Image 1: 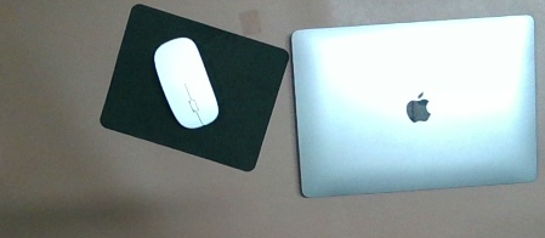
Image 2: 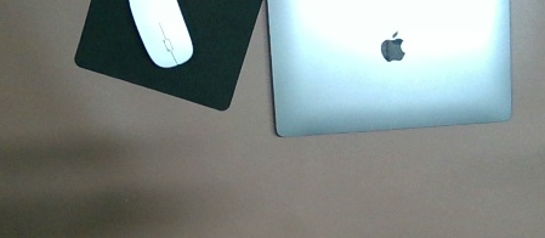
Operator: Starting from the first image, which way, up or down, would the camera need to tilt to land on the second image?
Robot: down
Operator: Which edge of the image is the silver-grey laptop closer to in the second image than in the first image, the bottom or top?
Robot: top
